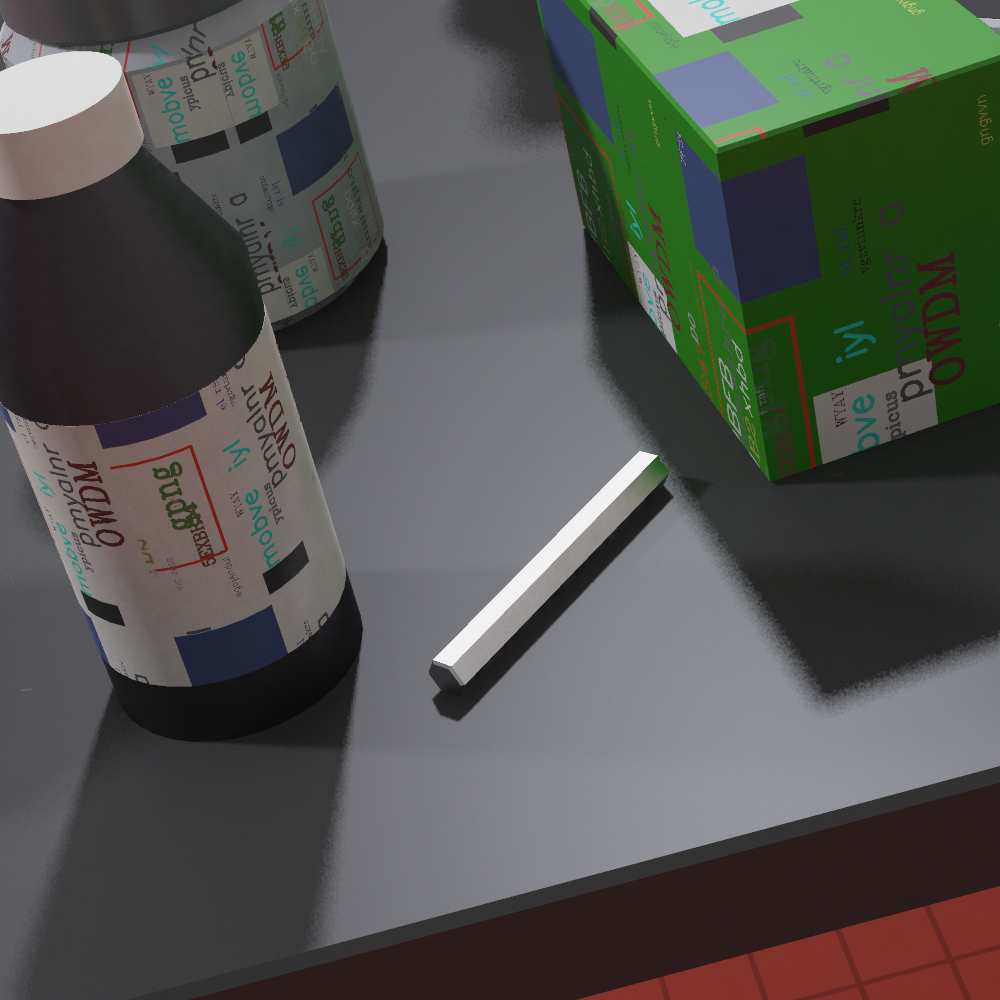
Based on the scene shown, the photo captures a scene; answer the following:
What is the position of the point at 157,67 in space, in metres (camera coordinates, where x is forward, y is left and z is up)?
(0.525, 0.079, 0.100)

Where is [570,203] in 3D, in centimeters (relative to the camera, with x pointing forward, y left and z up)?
(59.8, -1.9, 7.8)

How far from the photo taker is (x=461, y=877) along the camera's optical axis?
0.409 metres

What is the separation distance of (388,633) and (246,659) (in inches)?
1.50

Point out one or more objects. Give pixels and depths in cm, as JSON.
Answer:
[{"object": "bottle", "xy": [159, 420], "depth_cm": 40.8}]

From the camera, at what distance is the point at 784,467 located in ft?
1.580

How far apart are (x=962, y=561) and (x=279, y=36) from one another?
208mm

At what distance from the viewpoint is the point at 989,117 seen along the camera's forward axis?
1.474 ft

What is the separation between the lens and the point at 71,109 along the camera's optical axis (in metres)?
0.389

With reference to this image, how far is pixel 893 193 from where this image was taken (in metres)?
0.452

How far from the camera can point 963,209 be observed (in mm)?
459

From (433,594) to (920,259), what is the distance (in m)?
0.122

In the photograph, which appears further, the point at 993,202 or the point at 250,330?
the point at 993,202

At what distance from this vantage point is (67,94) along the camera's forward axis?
15.51 inches

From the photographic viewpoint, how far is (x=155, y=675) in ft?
1.460

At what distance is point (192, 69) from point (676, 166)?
0.126m

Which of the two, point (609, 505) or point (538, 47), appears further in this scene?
point (538, 47)

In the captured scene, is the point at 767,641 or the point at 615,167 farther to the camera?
the point at 615,167
